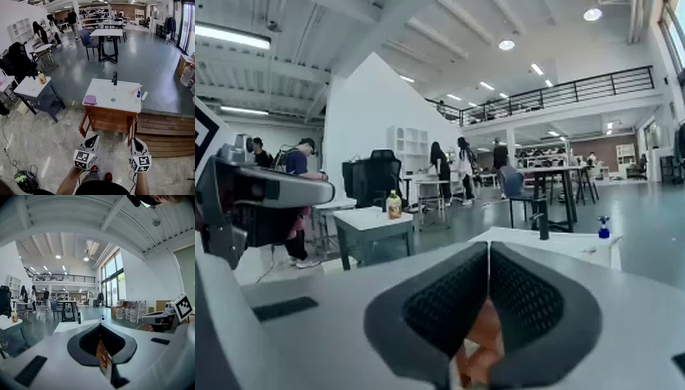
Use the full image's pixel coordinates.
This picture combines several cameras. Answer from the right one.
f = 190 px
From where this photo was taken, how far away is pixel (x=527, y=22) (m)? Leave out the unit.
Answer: 4.44
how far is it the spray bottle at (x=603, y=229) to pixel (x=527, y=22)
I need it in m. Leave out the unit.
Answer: 7.62
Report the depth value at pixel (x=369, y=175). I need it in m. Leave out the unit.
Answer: 2.73
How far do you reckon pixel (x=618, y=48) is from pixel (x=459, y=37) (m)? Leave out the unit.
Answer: 5.93
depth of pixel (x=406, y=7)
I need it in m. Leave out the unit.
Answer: 1.29
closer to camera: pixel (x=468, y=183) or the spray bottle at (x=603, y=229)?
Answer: spray bottle at (x=603, y=229)
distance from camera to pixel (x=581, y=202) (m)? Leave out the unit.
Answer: 2.98
